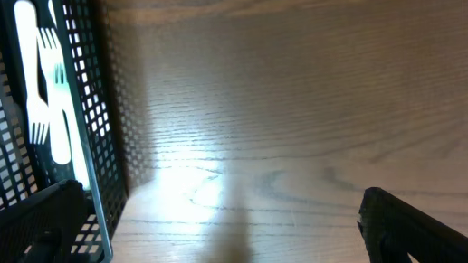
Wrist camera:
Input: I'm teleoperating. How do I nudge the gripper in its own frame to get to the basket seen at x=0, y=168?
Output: Left by 23.1 cm, down by 12.2 cm, forward by 17.3 cm.
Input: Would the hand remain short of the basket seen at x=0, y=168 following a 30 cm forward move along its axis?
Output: No.
